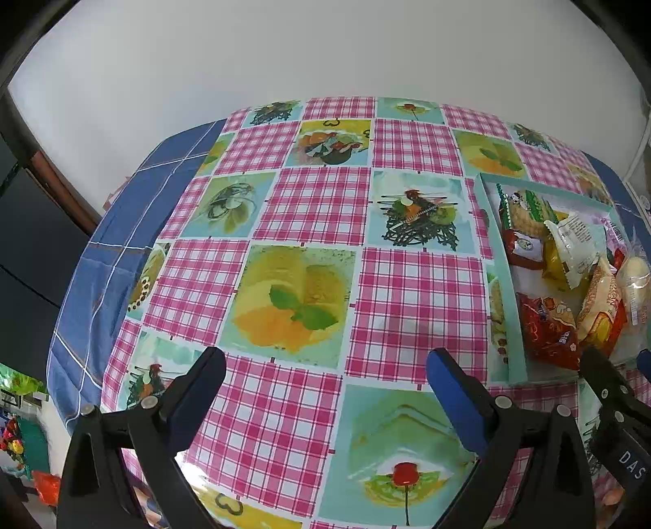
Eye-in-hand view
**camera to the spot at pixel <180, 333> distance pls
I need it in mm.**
224 mm

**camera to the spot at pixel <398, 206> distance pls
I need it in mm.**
256 mm

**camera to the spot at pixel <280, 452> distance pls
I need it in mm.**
155 mm

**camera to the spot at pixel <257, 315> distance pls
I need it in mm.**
222 mm

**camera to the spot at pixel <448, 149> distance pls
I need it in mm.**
282 mm

